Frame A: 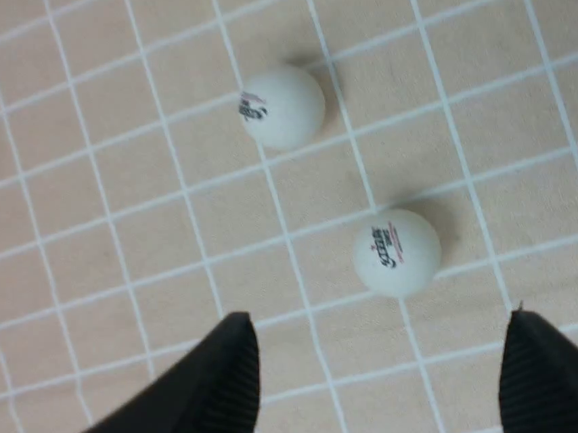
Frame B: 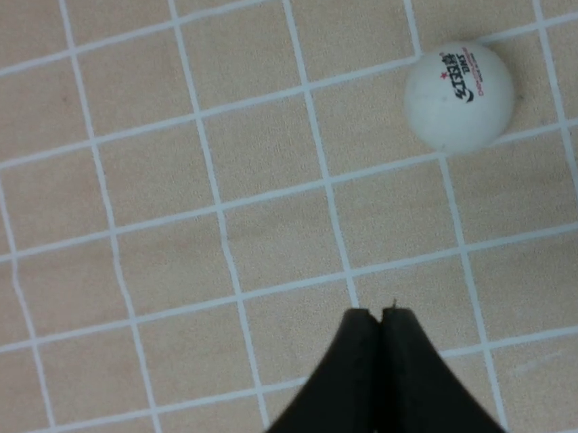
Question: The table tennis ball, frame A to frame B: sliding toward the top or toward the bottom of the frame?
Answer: Toward the top

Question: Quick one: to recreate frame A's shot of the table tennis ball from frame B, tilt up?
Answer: Yes

